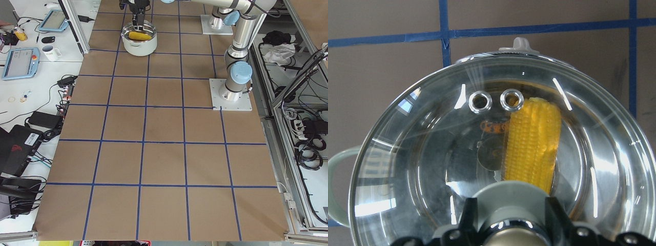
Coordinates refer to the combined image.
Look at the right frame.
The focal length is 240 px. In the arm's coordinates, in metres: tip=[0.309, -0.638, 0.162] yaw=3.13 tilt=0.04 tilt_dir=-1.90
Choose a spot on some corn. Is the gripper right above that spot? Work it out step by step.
Corn: at (533, 138)
Spot straight below the gripper: (510, 210)
Gap right in the image ≈ 0.027 m
Gap up in the image ≈ 0.040 m
Image right, in the arm's axes = (cos(yaw), sin(yaw)) = (cos(3.13), sin(3.13)) = (-1.000, 0.012)
Image up, in the arm's axes = (-sin(yaw), cos(yaw)) = (-0.012, -1.000)
Move = gap right · image right + gap up · image up = 0.027 · (-1.000, 0.012) + 0.040 · (-0.012, -1.000) = (-0.027, -0.040) m
New position = tip + move = (0.309, -0.638) + (-0.027, -0.040) = (0.282, -0.678) m
Distance to move = √((-0.027)² + (-0.040)²) = 0.048 m
Lined up (within 0.02 m)? 0.048 ≥ 0.02, so no
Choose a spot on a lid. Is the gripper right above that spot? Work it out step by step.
Lid: at (421, 169)
Spot straight below the gripper: (510, 210)
Gap right in the image ≈ -0.086 m
Gap up in the image ≈ 0.007 m
Image right, in the arm's axes = (cos(yaw), sin(yaw)) = (cos(3.13), sin(3.13)) = (-1.000, 0.012)
Image up, in the arm's axes = (-sin(yaw), cos(yaw)) = (-0.012, -1.000)
Move = gap right · image right + gap up · image up = -0.086 · (-1.000, 0.012) + 0.007 · (-0.012, -1.000) = (0.086, -0.008) m
New position = tip + move = (0.309, -0.638) + (0.086, -0.008) = (0.395, -0.646) m
Distance to move = √(0.086² + (-0.008)²) = 0.086 m
Lined up (within 0.02 m)? 0.086 ≥ 0.02, so no
